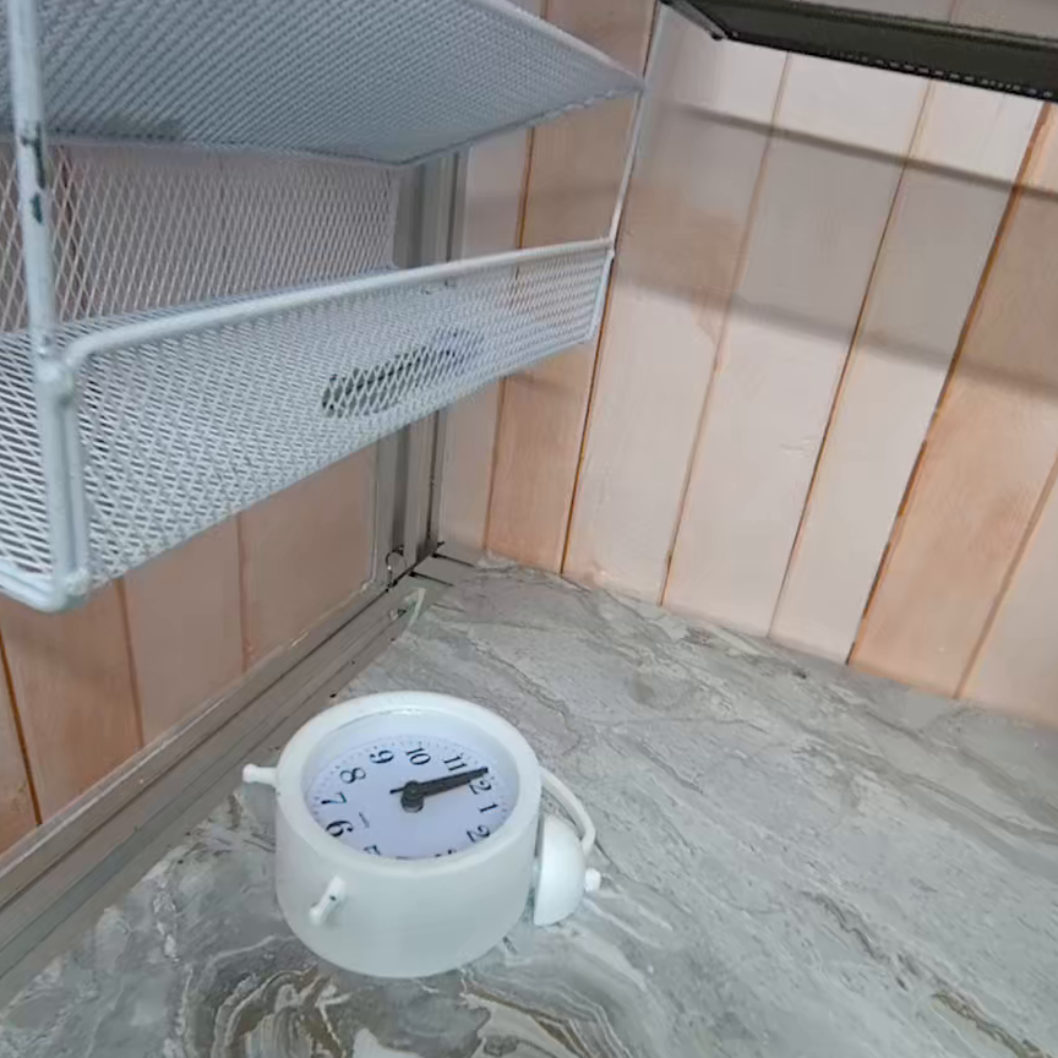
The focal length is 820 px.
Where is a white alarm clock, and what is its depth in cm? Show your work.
Position in the image: (421, 839)
Edge pixels: (276, 891), (541, 769)
Apparent size = sqrt((541 - 276)^2 + (891 - 769)^2) = 292 px
Real size ≈ 8.9 cm
Distance = focal length * real size / apparent size = 820 * 8.9 / 292 = 25.0 cm
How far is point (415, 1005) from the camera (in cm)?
24.6
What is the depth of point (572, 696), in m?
0.397
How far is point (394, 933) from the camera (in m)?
0.243
